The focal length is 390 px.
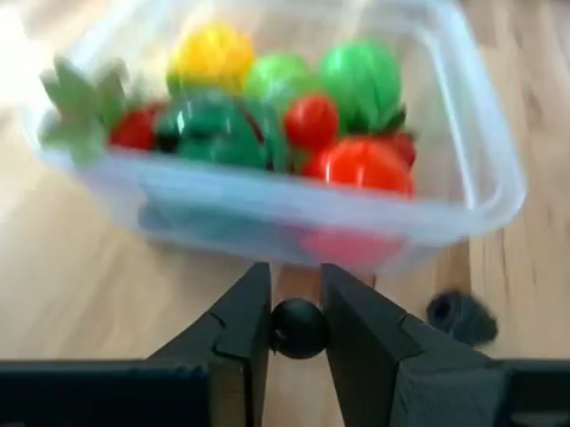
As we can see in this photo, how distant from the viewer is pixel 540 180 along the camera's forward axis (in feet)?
0.763

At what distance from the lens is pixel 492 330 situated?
0.157m

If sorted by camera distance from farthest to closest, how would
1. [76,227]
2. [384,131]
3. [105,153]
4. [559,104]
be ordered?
[559,104] → [384,131] → [76,227] → [105,153]

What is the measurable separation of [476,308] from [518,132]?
15.9 centimetres

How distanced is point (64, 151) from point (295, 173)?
0.086 meters

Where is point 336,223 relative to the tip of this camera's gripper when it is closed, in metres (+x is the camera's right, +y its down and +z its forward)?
(0.011, -0.017, 0.006)

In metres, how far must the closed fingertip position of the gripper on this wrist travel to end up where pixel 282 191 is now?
0.028

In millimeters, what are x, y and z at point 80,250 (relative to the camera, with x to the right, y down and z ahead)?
(-92, 17, 167)

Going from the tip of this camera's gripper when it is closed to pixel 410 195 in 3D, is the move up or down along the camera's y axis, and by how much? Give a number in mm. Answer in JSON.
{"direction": "up", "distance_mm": 28}

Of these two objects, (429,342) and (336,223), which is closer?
(429,342)

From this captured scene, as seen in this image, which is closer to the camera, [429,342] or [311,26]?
[429,342]

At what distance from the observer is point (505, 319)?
173 mm

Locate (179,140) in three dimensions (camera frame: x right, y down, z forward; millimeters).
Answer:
(-38, -27, 138)

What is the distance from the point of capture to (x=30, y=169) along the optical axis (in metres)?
0.191

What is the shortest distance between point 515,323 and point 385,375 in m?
0.140

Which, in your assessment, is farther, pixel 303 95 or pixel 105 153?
pixel 303 95

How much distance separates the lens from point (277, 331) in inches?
3.54

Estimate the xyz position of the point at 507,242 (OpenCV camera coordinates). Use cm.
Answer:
(11.3, 1.5, 20.0)

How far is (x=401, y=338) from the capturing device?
0.065m

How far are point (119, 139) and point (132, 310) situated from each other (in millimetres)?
70

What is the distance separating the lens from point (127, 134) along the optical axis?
131 millimetres

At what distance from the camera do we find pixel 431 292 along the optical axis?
0.578ft

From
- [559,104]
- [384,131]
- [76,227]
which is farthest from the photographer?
[559,104]

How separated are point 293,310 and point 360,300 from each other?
0.017 meters

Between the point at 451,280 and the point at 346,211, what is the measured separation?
95 millimetres

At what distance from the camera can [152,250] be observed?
0.564 feet

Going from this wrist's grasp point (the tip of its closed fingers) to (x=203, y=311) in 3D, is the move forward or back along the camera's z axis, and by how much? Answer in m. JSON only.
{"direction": "forward", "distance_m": 0.048}
